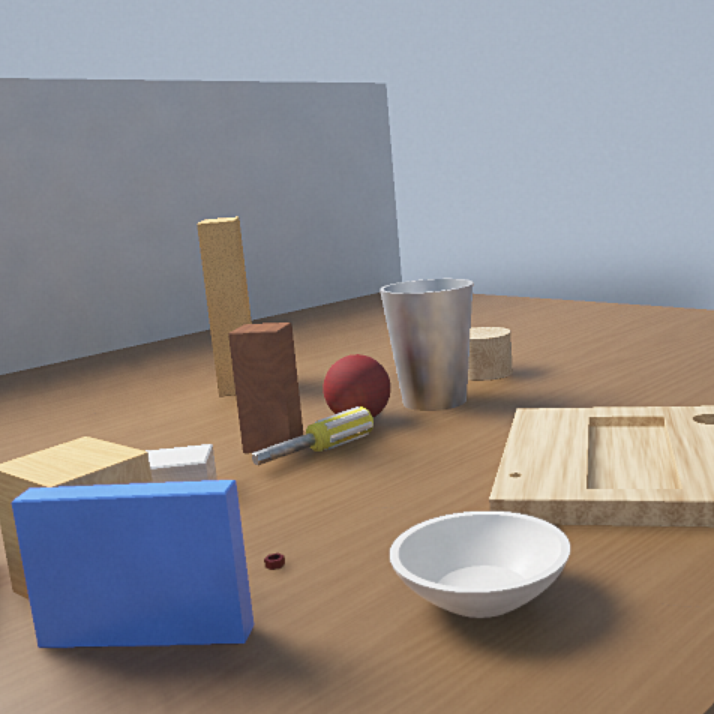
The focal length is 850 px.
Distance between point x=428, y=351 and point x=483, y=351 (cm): 11 centimetres
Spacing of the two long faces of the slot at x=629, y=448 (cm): 5 centimetres
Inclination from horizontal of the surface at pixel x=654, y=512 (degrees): 90 deg
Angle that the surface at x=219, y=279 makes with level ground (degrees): 90 deg
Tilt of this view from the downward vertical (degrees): 78 deg
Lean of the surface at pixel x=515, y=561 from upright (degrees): 50 deg
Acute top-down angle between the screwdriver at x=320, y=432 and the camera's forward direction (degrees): 49 deg
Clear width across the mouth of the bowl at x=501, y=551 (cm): 8 centimetres
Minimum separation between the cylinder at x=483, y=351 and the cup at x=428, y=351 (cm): 4 centimetres
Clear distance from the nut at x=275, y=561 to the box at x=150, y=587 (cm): 6 centimetres
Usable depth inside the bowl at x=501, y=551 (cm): 2 centimetres
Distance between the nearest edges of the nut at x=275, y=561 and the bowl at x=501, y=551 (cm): 7 centimetres
